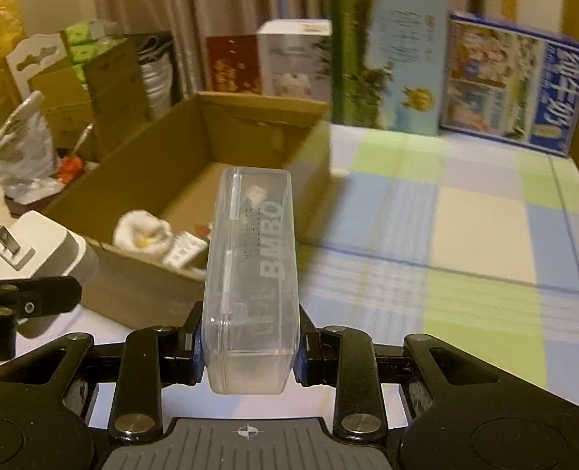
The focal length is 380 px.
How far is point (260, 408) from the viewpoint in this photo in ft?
1.063

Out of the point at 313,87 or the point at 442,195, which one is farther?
the point at 313,87

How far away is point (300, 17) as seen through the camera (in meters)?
1.426

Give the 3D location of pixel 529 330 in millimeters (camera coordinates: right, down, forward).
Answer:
(273, 108, 367)

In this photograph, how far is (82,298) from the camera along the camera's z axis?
1.292 feet

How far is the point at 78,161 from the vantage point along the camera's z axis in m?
1.104

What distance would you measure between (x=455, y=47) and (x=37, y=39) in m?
1.539

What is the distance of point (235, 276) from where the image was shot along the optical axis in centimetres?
11.2

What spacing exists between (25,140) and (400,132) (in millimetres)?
1109

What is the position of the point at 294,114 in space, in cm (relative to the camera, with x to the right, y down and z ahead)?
(0.9, -16.9, 52.6)

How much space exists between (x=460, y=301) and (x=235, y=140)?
404 millimetres

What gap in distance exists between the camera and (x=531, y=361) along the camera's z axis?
33.8 cm

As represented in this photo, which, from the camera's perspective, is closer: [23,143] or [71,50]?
[23,143]

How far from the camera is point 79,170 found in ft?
3.507

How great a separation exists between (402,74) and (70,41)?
53.61 inches

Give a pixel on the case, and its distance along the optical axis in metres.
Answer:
(250, 275), 0.112 metres

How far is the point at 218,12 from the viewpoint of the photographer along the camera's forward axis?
1515 millimetres

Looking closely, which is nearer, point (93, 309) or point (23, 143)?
point (93, 309)
